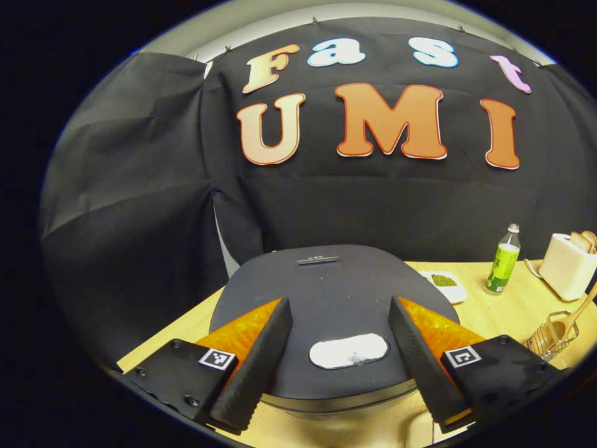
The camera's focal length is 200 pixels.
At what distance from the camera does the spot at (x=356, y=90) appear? Approx. 505 mm
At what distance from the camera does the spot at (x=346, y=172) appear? Approx. 629 mm
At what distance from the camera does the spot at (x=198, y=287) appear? Approx. 843 mm
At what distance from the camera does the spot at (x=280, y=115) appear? Approx. 656 mm
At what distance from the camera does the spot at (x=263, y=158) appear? Approx. 749 mm
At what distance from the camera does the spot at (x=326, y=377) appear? Approx. 87 mm
